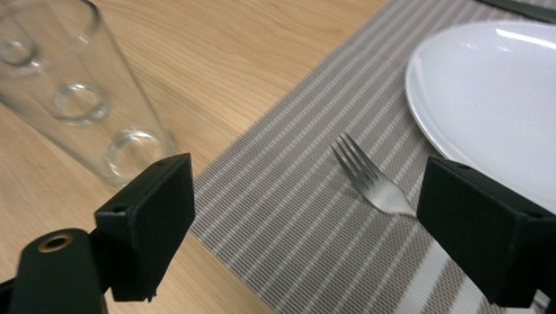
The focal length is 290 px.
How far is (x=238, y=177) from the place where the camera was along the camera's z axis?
207 mm

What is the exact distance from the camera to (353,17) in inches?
12.23

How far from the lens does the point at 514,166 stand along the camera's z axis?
0.197 meters

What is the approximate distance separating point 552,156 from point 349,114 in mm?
144

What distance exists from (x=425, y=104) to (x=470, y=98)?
0.148 feet

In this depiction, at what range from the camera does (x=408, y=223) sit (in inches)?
7.16

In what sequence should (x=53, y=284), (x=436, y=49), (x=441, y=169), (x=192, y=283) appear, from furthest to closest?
(x=436, y=49), (x=192, y=283), (x=441, y=169), (x=53, y=284)

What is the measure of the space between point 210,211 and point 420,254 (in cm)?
13.5

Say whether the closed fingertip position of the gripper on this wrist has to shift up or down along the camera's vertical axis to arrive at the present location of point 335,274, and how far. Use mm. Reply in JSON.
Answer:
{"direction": "down", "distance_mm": 63}

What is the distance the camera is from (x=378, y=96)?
243mm

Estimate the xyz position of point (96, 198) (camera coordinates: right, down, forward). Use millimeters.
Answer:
(-130, 30, 204)

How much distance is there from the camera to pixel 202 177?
20.9 cm

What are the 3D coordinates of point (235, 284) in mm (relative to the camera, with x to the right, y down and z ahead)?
(-25, 76, 168)

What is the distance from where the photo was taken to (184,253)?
0.179 meters

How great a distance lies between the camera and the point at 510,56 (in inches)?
10.07

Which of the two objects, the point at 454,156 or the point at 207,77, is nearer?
the point at 454,156

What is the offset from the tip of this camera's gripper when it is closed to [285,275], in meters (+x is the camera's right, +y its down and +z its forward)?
(-0.004, 0.064, 0.056)

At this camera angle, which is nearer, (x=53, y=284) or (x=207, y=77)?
(x=53, y=284)

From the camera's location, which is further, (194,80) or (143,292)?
(194,80)

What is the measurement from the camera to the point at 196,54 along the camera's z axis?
11.39 inches

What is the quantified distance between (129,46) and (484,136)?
13.49 inches

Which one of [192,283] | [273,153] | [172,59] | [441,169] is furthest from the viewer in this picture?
[172,59]

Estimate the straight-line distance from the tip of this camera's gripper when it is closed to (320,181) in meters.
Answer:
0.093

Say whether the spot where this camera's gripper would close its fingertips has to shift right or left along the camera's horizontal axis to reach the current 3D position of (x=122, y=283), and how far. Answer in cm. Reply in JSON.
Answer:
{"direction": "left", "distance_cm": 4.4}

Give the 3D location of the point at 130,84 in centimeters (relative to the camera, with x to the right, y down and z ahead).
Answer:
(-8.1, -4.0, 15.6)

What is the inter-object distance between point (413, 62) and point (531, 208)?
206 mm

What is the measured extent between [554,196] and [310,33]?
0.241m
